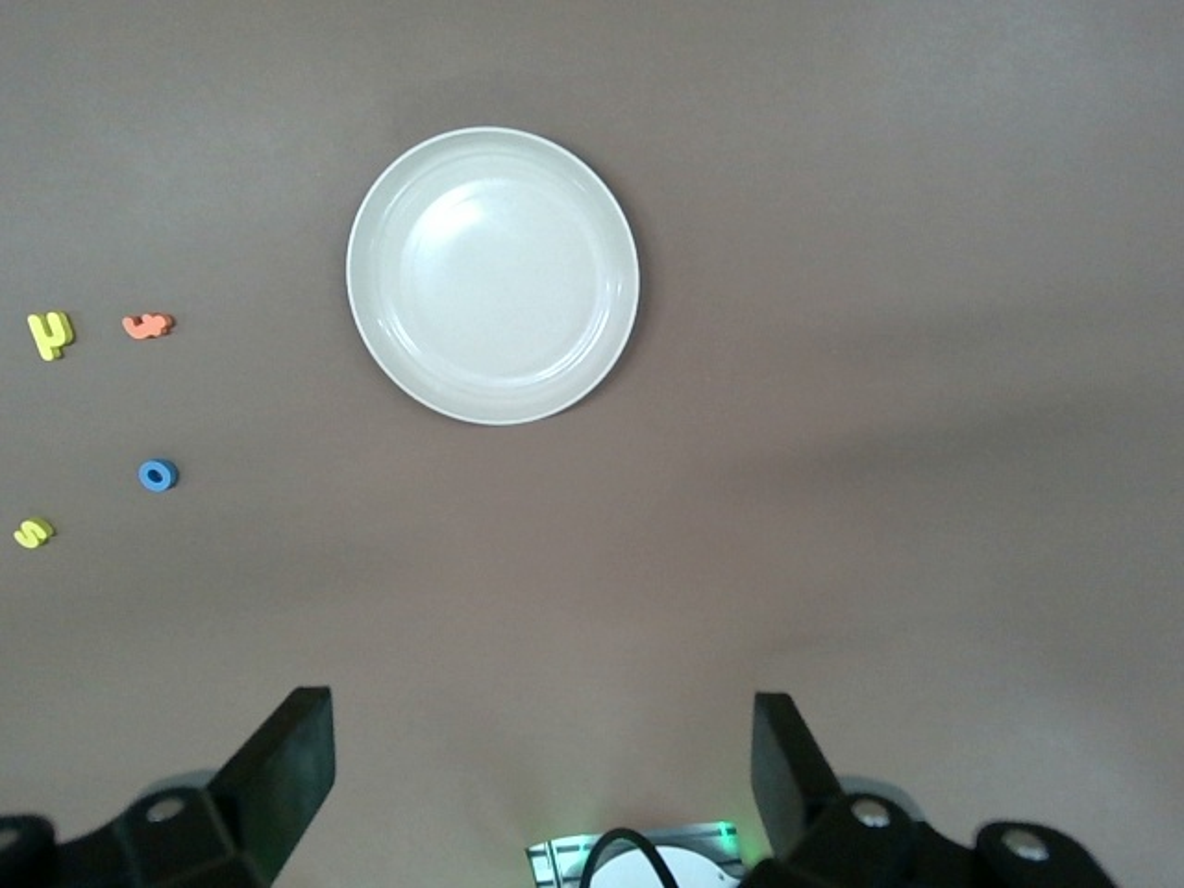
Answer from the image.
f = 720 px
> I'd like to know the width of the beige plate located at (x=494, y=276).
Just about 0.199 meters.
